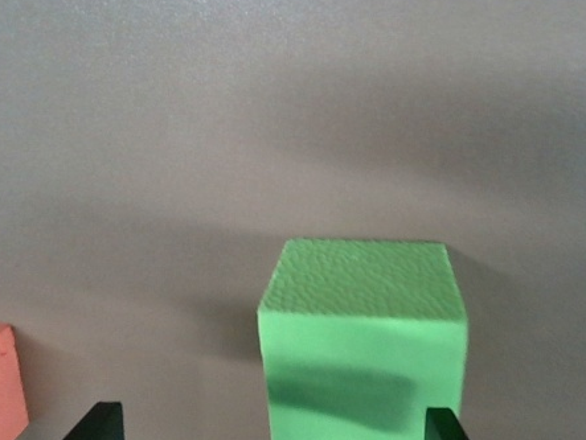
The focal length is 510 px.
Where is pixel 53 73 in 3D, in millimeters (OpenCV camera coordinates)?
(-89, -55, 195)

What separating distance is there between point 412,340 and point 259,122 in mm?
96

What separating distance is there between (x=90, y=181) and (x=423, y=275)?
13.5 centimetres

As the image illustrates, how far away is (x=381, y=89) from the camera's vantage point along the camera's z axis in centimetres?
18.1

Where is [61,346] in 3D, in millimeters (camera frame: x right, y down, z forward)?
(-107, 59, 237)

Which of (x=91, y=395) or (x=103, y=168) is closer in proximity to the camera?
(x=103, y=168)

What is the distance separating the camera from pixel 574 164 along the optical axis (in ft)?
0.589

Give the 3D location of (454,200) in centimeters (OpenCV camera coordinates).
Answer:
(6.0, -0.7, 19.0)

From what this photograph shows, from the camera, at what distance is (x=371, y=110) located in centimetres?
18.4

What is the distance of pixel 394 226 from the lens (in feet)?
0.646

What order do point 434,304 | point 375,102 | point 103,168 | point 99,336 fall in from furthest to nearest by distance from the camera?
point 99,336
point 103,168
point 375,102
point 434,304

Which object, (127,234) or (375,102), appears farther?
(127,234)

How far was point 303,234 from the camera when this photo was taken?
203mm

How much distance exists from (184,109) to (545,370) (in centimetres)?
17.9

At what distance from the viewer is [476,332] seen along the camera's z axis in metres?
0.206

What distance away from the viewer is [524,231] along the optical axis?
0.624 ft

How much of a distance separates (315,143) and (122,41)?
0.078 meters

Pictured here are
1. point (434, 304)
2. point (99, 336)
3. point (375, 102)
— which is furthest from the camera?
point (99, 336)

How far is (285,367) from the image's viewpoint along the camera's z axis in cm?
15.5

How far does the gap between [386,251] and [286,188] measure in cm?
4.5

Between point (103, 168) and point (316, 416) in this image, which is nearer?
point (316, 416)

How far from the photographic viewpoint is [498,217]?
190 mm

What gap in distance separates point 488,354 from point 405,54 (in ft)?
0.410
